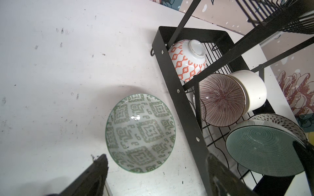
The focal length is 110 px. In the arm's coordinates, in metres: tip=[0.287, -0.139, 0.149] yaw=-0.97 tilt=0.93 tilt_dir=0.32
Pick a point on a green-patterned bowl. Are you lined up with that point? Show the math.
Green-patterned bowl: at (141, 133)
Where the gripper would land if lowered vertically: (131, 153)
Error right in the picture ≈ 0.018 m
Error up in the picture ≈ 0.032 m
Picture right, in the arm's axes = (cos(yaw), sin(yaw)) = (cos(-0.97), sin(-0.97)) = (0.565, -0.825)
Picture up, in the arm's axes = (-sin(yaw), cos(yaw)) = (0.825, 0.565)
Move = error right · picture right + error up · picture up = 0.018 · (0.565, -0.825) + 0.032 · (0.825, 0.565) = (0.037, 0.003) m
Target = tip + move = (0.287, -0.139) + (0.037, 0.003) = (0.324, -0.136) m
Distance to move = √(0.037² + 0.003²) = 0.037 m
Lined up (within 0.02 m)? 0.037 ≥ 0.02, so no
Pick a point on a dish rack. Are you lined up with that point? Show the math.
Dish rack: at (179, 95)
Where the gripper would land if lowered vertically: (131, 153)
Error right in the picture ≈ 0.084 m
Error up in the picture ≈ 0.101 m
Picture right, in the arm's axes = (cos(yaw), sin(yaw)) = (cos(-0.97), sin(-0.97)) = (0.565, -0.825)
Picture up, in the arm's axes = (-sin(yaw), cos(yaw)) = (0.825, 0.565)
Move = error right · picture right + error up · picture up = 0.084 · (0.565, -0.825) + 0.101 · (0.825, 0.565) = (0.131, -0.012) m
Target = tip + move = (0.287, -0.139) + (0.131, -0.012) = (0.418, -0.151) m
Distance to move = √(0.131² + (-0.012)²) = 0.132 m
Lined up (within 0.02 m)? 0.132 ≥ 0.02, so no
